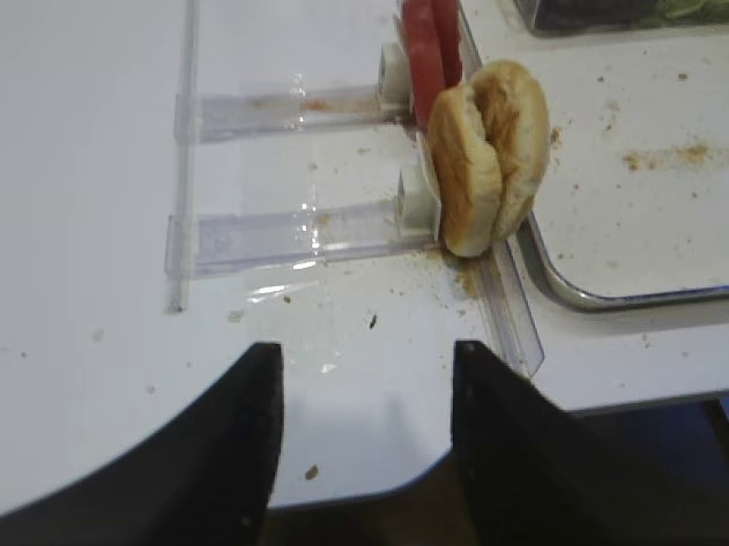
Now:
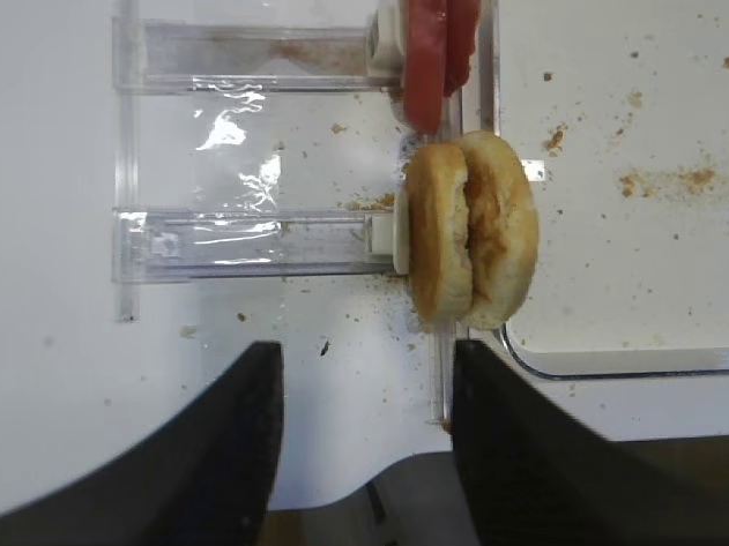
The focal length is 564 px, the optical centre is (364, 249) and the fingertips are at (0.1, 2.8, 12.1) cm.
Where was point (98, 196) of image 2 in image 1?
[157, 211]
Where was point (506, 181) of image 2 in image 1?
[505, 71]
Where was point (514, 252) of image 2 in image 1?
[525, 107]
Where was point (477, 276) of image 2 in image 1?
[502, 158]
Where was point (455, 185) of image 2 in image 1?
[465, 95]
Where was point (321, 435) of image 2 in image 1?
[381, 408]
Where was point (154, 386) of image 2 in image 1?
[198, 370]
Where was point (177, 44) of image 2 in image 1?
[227, 108]
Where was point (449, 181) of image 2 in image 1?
[460, 95]
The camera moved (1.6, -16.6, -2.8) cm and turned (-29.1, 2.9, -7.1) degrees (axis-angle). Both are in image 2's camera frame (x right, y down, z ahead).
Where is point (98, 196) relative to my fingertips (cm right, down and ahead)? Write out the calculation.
Match in image 1: (157, 211)
Lens distortion: small
With the camera's turn undone = (157, 211) rotated by (29.1, -2.9, 7.1) degrees = (105, -158)
Disparity in y = -158 − 196 = -354 px
Pixels from centre = -158 − 249 = -407 px
Depth = (focal length × move down − pixels from centre × move ahead) / disparity = (564 × (-16.6) − (-407) × (-2.8)) / (-354) = (-9362.4 − 1139.6) / (-354) = -10502 / (-354) = 29.7 cm
Right of the camera ≈ -13.8 cm
Down from the camera ≈ -2.8 cm
From the fingertips = (right, down, depth) − fingertips = (-13.8, -2.8, 29.7) − (0.1, 2.8, 12.1) = (-13.9, -5.6, 17.6) cm
Would closing now pinch that exact spot? no
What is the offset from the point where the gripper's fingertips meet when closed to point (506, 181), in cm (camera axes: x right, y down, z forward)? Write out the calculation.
Match in image 1: (505, 71)
Lens distortion: small
With the camera's turn undone = (505, 71) rotated by (29.1, -2.9, 7.1) degrees = (571, -311)
Disparity in y = -311 − 181 = -492 px
Pixels from centre = -311 − 249 = -560 px
Depth = (focal length × move down − pixels from centre × move ahead) / disparity = (564 × (-16.6) − (-560) × (-2.8)) / (-492) = (-9362.4 − 1568) / (-492) = -10930.4 / (-492) = 22.2 cm
Right of the camera = (x − centre x) × depth / focal length = (506 − 364) × 22.2 / 564 = 5.6 cm
Down from the camera = (y − centre y) × depth / focal length = (181 − 249) × 22.2 / 564 = -2.7 cm
From the fingertips = (right, down, depth) − fingertips = (5.6, -2.7, 22.2) − (0.1, 2.8, 12.1) = (5.5, -5.5, 10.1) cm
Would closing now pinch that exact spot? no
